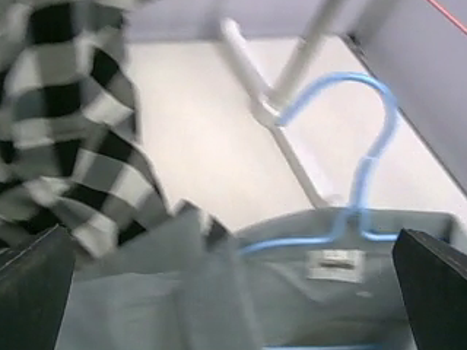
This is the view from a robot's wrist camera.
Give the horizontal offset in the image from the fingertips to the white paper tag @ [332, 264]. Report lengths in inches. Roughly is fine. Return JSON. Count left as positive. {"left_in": -2}
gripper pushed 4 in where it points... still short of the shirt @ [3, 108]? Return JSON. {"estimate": true}
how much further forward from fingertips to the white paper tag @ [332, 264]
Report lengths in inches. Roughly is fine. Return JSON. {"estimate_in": 4}
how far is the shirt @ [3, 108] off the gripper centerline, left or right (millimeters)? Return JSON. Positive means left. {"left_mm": 189}
